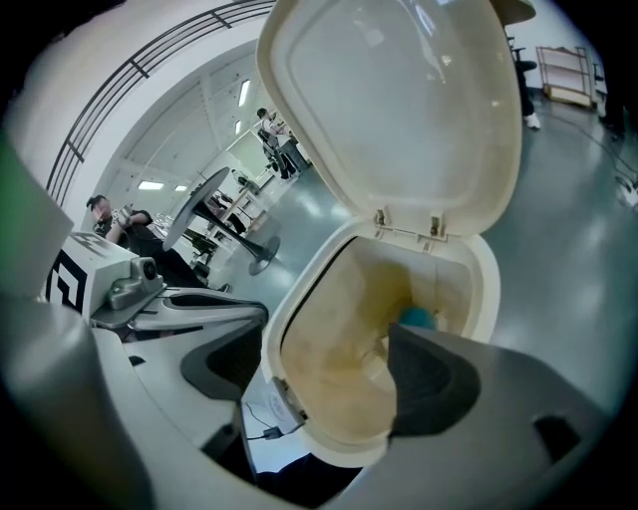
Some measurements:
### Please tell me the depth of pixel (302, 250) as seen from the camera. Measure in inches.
about 41.7 in

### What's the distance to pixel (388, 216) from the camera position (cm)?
about 17.5 cm

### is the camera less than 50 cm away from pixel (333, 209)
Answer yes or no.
no

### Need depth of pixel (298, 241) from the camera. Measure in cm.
about 116.2 cm

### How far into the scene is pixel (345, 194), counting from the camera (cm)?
about 19.3 cm

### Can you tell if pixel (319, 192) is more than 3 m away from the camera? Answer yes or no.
no

